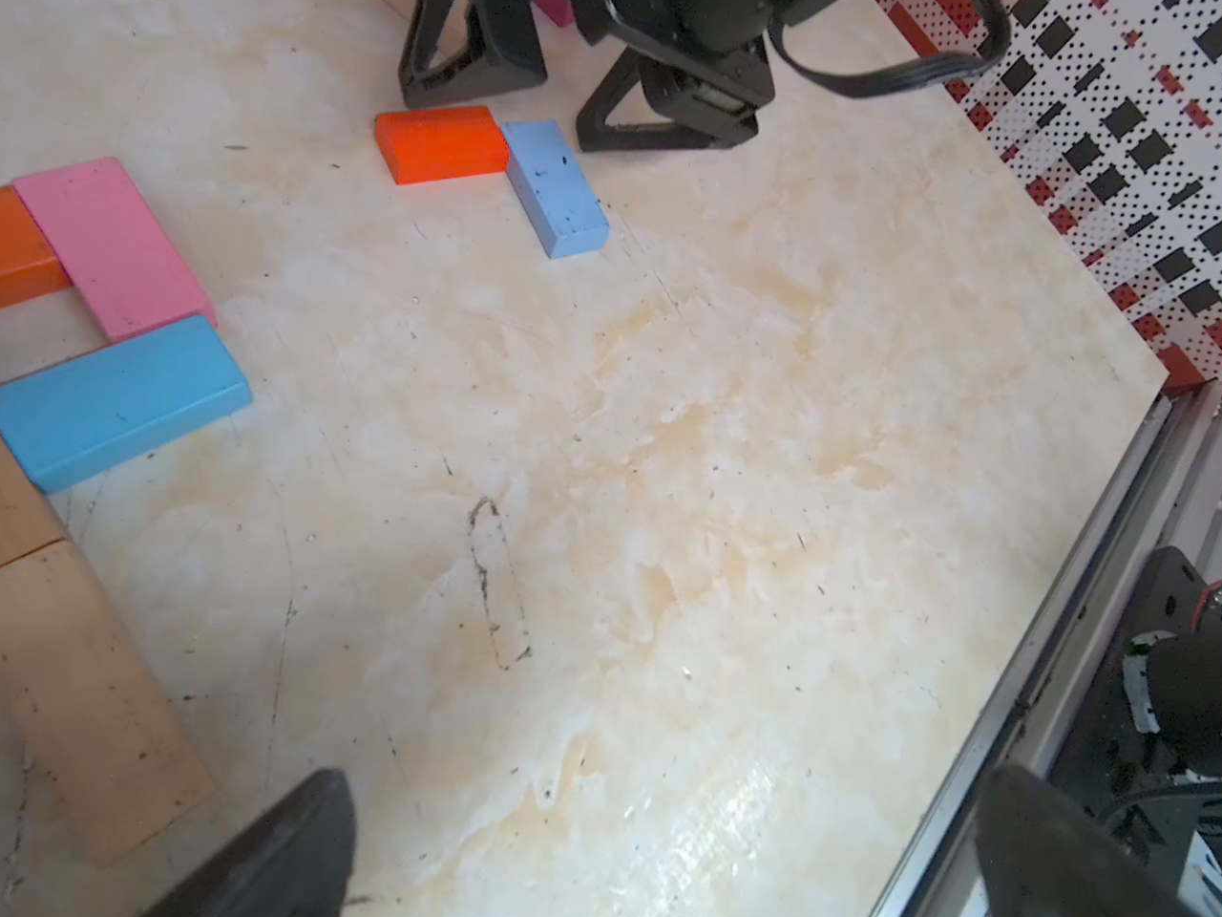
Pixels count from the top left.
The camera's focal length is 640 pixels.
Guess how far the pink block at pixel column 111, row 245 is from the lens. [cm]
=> Approximately 20.4 cm.
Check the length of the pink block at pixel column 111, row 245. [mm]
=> Around 60 mm, longest side.
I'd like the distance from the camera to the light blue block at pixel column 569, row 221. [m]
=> Estimated at 0.285 m.
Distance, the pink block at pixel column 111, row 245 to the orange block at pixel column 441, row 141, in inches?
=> 4.9 in or so.
